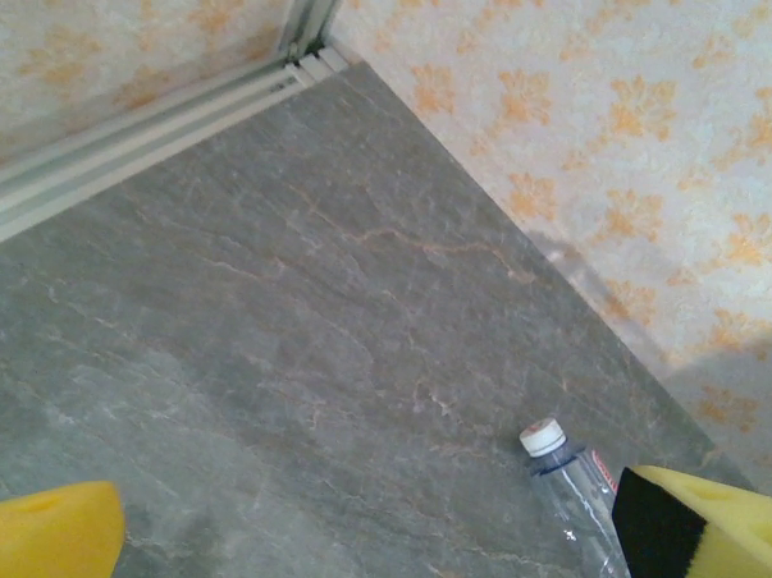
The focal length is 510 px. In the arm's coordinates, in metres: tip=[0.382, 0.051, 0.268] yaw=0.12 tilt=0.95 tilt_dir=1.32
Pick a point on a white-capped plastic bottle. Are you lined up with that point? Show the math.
White-capped plastic bottle: at (575, 486)
Going straight down, the gripper lands at: (185, 519)
Error right in the image ≈ 0.270 m
Error up in the image ≈ 0.021 m
Image right, in the arm's axes = (cos(yaw), sin(yaw)) = (cos(0.12), sin(0.12)) = (0.993, 0.120)
Image up, in the arm's axes = (-sin(yaw), cos(yaw)) = (-0.120, 0.993)
Move = error right × image right + error up × image up = 0.270 × (0.993, 0.120) + 0.021 × (-0.120, 0.993) = (0.266, 0.053) m
Goal = tip + move = (0.382, 0.051) + (0.266, 0.053) = (0.648, 0.104) m
Length of the move = √(0.266² + 0.053²) = 0.271 m
Lined up (within 0.02 m)? 0.271 ≥ 0.02, so no
